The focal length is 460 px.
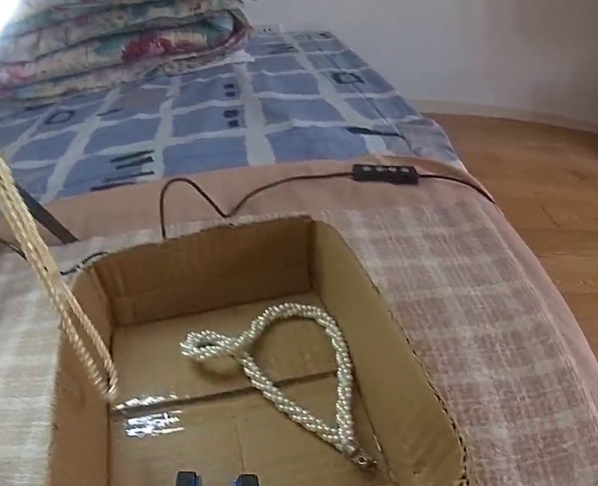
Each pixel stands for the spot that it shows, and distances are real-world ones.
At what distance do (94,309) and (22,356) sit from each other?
86 mm

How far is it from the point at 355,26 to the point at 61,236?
135.1 centimetres

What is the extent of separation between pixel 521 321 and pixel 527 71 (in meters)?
1.63

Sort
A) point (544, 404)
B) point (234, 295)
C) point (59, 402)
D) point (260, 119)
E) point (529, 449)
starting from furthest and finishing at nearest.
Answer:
point (260, 119)
point (234, 295)
point (544, 404)
point (529, 449)
point (59, 402)

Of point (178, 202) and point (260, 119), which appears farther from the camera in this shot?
point (260, 119)

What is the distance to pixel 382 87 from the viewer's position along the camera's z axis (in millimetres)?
862

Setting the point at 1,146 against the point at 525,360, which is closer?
the point at 525,360

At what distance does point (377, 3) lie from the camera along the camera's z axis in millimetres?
1417

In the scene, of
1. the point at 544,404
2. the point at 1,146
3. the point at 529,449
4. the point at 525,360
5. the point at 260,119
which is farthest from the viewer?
the point at 1,146

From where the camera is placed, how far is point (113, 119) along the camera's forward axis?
2.596 ft

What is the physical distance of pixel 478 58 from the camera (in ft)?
5.05

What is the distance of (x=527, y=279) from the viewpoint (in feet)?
1.16

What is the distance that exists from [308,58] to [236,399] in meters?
0.99

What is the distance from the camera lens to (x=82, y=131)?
0.76 meters

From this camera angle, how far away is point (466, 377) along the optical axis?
277mm

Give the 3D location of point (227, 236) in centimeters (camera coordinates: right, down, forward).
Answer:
(-4.8, -0.5, 31.4)

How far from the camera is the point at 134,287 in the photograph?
310 millimetres

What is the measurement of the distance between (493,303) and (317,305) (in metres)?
0.14

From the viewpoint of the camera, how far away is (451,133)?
1.50 metres

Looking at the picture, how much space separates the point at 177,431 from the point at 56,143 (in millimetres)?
665

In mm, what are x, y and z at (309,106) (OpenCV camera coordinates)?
(25, -233, 766)

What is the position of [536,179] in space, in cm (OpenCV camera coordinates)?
(71.4, -22.8, 126.0)

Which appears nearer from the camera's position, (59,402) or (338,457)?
(59,402)
